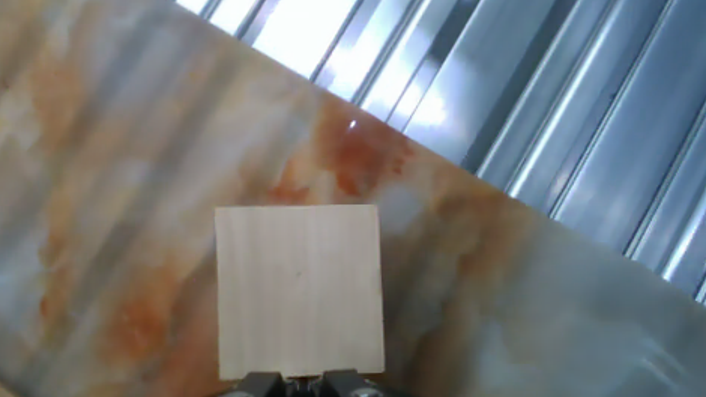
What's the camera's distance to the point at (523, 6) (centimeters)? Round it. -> 33 cm from the camera.
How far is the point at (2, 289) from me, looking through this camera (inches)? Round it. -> 11 in.
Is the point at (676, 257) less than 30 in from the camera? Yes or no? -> yes
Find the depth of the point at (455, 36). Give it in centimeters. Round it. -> About 32 cm from the camera.
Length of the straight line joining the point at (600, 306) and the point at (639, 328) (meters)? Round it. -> Approximately 0.02 m.
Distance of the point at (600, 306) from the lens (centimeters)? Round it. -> 31 cm.
